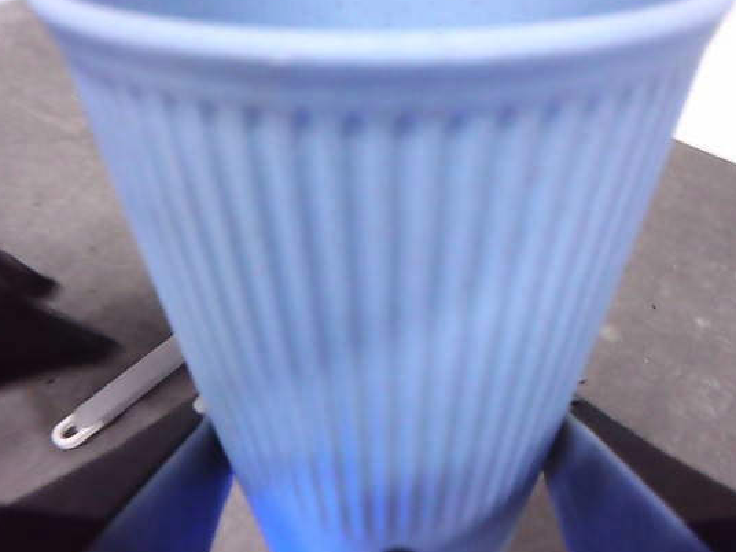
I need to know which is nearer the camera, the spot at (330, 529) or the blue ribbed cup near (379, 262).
The blue ribbed cup near (379, 262).
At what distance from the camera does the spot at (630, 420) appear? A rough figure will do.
About 43 cm.
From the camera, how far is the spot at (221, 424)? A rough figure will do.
About 9 cm.
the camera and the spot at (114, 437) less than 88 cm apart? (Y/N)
Y.
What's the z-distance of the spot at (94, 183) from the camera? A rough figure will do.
About 55 cm.
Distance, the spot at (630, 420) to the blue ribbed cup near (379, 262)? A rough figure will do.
About 43 cm.
